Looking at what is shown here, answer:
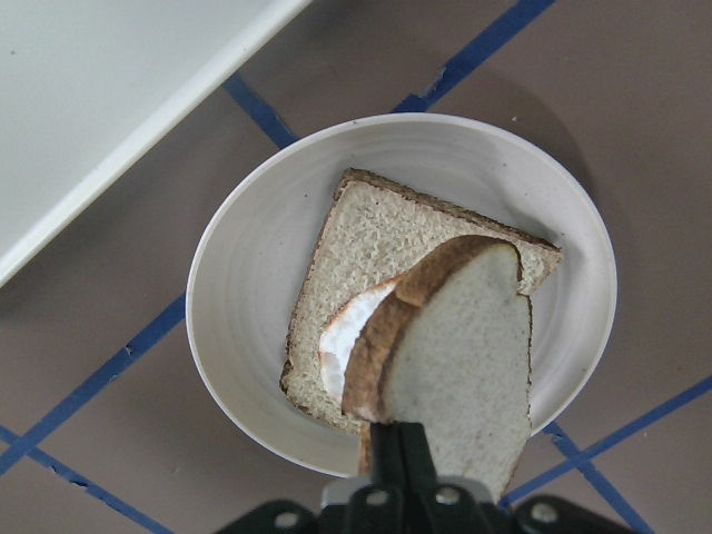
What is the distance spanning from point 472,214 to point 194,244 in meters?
0.130

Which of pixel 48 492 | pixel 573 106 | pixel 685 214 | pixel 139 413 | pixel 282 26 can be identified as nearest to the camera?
pixel 282 26

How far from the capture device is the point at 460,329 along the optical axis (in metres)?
0.163

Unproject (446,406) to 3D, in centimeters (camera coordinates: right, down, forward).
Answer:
(2.7, 4.3, 16.0)

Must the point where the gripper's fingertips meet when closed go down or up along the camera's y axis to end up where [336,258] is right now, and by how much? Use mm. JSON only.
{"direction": "up", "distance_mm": 61}

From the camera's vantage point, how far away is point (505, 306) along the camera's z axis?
0.179 m

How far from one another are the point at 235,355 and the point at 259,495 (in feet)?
0.404

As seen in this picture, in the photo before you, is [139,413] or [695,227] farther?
[139,413]

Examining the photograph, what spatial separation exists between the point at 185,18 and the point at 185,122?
4.1 centimetres

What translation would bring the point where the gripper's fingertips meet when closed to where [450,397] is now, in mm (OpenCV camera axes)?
(17, -17, 1)

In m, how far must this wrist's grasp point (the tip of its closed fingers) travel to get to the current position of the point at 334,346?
0.091

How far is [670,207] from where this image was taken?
0.246 meters

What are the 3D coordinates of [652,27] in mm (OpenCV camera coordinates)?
(120, -98, 210)

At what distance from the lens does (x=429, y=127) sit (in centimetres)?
19.9

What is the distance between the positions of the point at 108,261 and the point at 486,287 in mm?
180

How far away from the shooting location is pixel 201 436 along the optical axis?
30.0 centimetres

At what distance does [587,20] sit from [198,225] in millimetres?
188

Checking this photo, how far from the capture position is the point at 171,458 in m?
0.307

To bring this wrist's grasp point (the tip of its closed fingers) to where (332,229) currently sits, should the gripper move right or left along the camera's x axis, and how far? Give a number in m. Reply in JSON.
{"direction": "left", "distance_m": 0.023}

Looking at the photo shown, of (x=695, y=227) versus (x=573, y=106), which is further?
(x=695, y=227)

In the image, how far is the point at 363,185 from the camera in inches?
8.41

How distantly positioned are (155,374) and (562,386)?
8.42 inches

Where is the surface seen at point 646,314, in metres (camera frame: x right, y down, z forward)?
(0.153, 0.025, 0.274)

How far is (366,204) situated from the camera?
0.218m

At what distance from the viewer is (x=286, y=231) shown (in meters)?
0.235

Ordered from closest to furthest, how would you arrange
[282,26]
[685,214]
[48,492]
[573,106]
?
[282,26]
[573,106]
[685,214]
[48,492]

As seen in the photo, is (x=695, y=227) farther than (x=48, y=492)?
No
